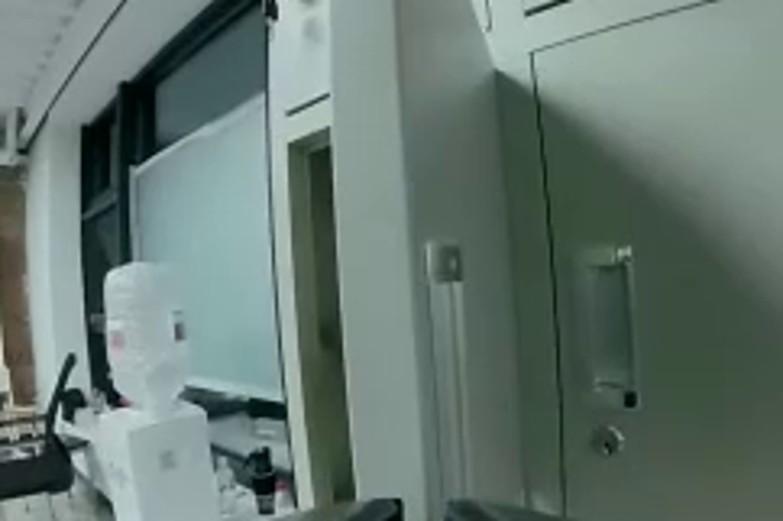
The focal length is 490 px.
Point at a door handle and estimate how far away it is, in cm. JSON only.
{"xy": [609, 263], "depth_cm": 30.7}
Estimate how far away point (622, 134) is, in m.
0.30
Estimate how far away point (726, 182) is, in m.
0.26
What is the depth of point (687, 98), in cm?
27.2
